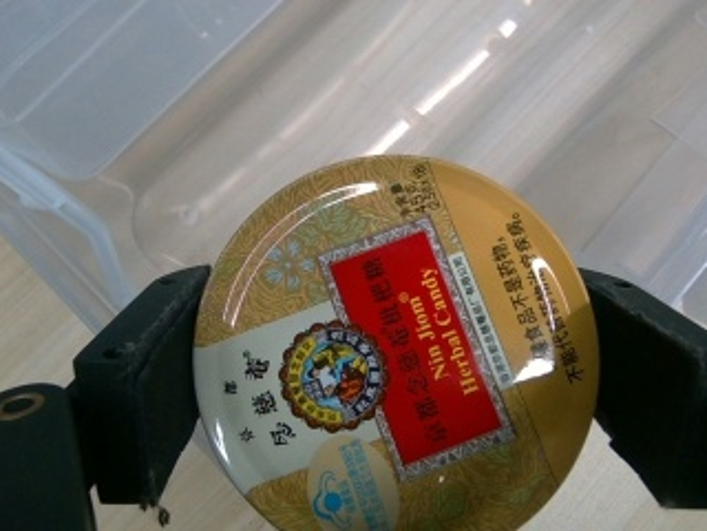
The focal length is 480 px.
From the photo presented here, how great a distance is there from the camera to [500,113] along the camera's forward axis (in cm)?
23.6

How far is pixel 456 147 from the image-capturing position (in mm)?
233

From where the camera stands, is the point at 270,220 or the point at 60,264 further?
the point at 60,264

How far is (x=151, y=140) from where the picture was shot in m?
0.238

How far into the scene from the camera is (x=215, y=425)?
0.078 meters

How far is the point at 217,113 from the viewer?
0.240 metres

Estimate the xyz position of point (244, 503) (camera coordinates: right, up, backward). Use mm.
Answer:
(-46, -101, -201)

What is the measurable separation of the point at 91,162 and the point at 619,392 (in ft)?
0.804

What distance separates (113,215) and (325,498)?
0.656 ft

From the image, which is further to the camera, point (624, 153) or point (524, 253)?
point (624, 153)

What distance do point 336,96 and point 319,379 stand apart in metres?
0.193

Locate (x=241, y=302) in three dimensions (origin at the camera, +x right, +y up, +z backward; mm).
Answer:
(-18, -6, -79)

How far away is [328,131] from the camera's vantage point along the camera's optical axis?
0.236 meters

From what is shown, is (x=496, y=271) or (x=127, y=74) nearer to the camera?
(x=496, y=271)

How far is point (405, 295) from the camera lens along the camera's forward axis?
0.079m

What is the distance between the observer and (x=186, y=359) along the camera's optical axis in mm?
81

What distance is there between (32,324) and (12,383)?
2.8 centimetres

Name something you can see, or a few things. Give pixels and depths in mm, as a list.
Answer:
- box wall (208, 133): 238 mm
- round gold candy tin (389, 350): 78 mm
